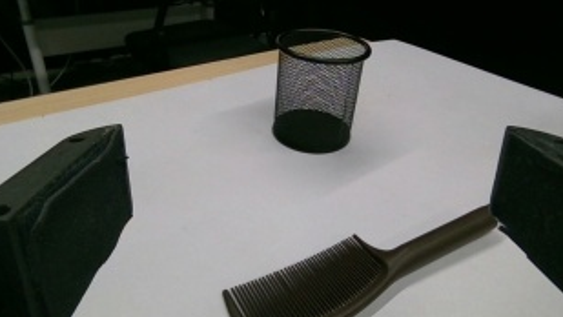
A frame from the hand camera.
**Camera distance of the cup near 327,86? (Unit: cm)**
35.6 cm

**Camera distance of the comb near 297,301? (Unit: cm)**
24.3 cm

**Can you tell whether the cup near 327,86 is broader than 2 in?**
yes

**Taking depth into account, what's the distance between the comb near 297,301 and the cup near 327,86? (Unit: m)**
0.189 m

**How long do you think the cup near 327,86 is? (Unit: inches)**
4.9 in

